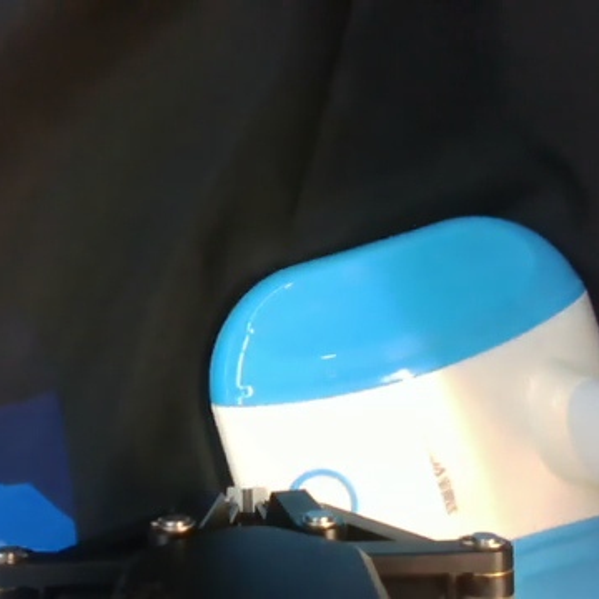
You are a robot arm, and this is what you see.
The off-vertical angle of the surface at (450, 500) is 88 deg.
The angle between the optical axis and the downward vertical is 9 deg.
